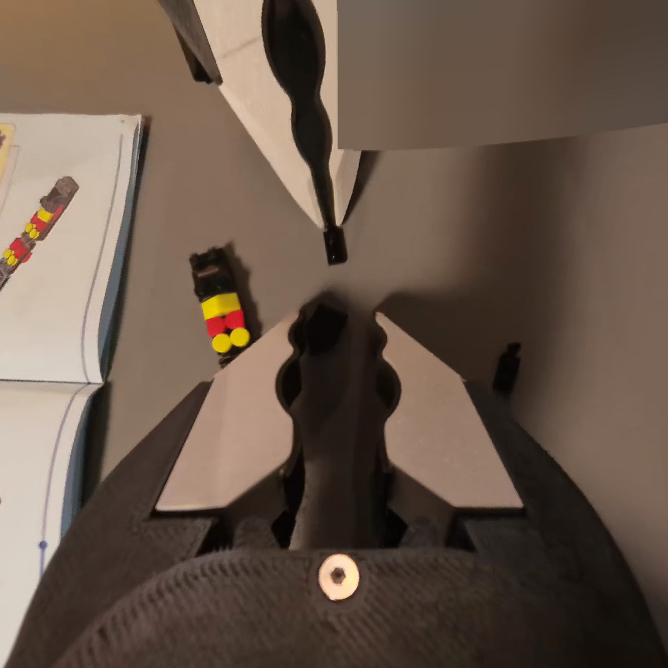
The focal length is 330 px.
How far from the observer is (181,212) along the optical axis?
0.556 feet

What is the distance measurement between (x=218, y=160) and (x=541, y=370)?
0.615 feet

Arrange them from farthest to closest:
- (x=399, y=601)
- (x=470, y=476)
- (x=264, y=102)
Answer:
(x=264, y=102) → (x=470, y=476) → (x=399, y=601)

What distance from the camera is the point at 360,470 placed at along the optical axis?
141 mm

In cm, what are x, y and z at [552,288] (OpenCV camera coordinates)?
(10.5, -2.1, 15.7)

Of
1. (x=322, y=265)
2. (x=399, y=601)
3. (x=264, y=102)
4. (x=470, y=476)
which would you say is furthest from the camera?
(x=322, y=265)

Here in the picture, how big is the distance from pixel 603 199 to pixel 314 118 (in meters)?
0.153

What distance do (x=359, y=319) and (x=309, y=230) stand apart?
0.051m

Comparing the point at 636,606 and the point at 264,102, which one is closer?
the point at 636,606

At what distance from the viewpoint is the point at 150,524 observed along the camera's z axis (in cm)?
6.0

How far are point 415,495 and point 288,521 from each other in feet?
0.297

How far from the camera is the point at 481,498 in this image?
6.3cm

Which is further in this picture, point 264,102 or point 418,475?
point 264,102

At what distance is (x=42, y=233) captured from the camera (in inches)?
6.43

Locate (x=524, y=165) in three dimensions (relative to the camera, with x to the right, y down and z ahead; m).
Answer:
(0.098, -0.085, 0.172)

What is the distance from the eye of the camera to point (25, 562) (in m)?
0.127

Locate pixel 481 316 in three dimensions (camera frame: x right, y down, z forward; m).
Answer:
(0.070, -0.007, 0.155)

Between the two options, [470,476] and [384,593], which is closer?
[384,593]

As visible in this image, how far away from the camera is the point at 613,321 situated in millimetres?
153

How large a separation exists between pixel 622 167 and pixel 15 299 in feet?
0.979

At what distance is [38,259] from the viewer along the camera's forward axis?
0.522 ft

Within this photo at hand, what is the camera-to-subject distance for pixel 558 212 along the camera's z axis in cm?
16.6

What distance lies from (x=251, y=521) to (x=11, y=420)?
0.140m
